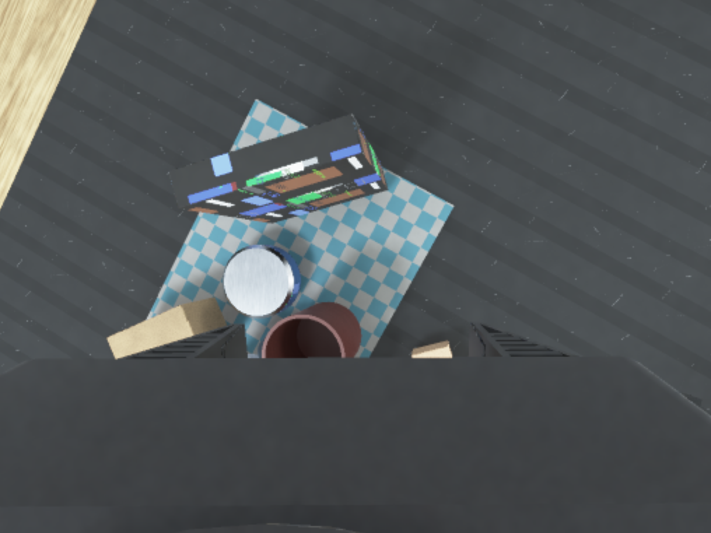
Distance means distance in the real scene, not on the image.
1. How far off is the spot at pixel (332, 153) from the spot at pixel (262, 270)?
approximately 21.2 cm
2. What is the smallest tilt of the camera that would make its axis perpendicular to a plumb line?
approximately 79 deg
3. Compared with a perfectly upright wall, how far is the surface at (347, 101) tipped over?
approximately 90 deg
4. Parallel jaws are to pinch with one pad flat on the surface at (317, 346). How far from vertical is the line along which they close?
approximately 0 deg
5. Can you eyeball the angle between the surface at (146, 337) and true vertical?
approximately 90 deg
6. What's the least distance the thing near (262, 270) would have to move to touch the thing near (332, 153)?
approximately 2.6 cm
